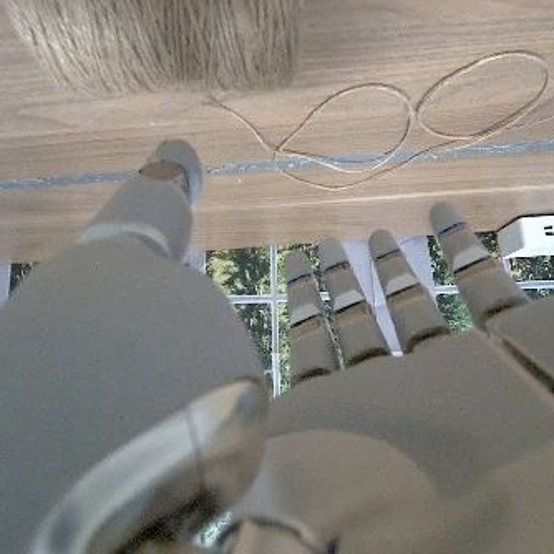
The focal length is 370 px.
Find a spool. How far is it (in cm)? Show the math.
Location: (135, 24)
Edge pixels: (15, 26), (299, 26)
Size in pixels = 299 - 15 = 284 px
True size ≈ 10.2 cm
Depth = focal length · true size / size in pixels = 370 · 10.2 / 284 = 13.3 cm
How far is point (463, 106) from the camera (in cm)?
29.9
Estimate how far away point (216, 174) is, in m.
0.38
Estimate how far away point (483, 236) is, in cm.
63.6
